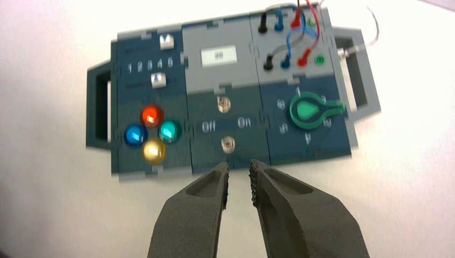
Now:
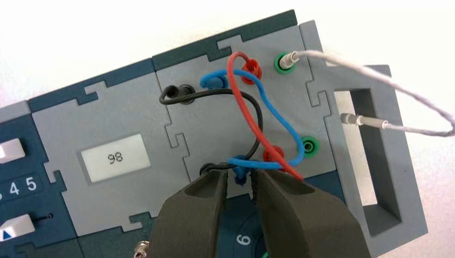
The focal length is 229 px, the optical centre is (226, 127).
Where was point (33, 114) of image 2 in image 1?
[183, 29]
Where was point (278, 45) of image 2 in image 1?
[309, 15]
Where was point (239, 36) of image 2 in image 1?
[291, 9]
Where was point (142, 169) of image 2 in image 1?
[232, 61]
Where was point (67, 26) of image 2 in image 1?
[187, 12]
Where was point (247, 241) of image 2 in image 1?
[282, 103]
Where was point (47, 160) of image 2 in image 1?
[182, 51]
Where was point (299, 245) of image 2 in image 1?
on the gripper
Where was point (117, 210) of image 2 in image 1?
[213, 81]
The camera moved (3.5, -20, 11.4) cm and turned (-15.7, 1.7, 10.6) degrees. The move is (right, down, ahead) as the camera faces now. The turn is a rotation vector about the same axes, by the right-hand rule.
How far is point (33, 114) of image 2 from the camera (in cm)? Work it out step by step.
Match in image 1: (183, 29)
Lens distortion: small
With the camera's turn undone = (183, 29) rotated by (15.7, -1.7, -10.6) degrees = (141, -45)
Parallax in y = -45 − 114 = -159 px
Pixels from centre = -45 − 127 = -172 px
Depth = (focal length × move down − pixels from centre × move ahead) / parallax = (229 × (-20) − (-172) × 11.4) / (-159) = (-4580 − (-1960.8)) / (-159) = -2619.2 / (-159) = 16.5 cm
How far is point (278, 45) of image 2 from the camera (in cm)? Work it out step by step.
Match in image 1: (309, 15)
Lens distortion: small
With the camera's turn undone = (309, 15) rotated by (15.7, -1.7, -10.6) degrees = (285, -92)
Parallax in y = -92 − 45 = -137 px
Pixels from centre = -92 − 127 = -219 px
Depth = (focal length × move down − pixels from centre × move ahead) / parallax = (229 × (-20) − (-219) × 11.4) / (-137) = (-4580 − (-2496.6)) / (-137) = -2083.4 / (-137) = 15.2 cm
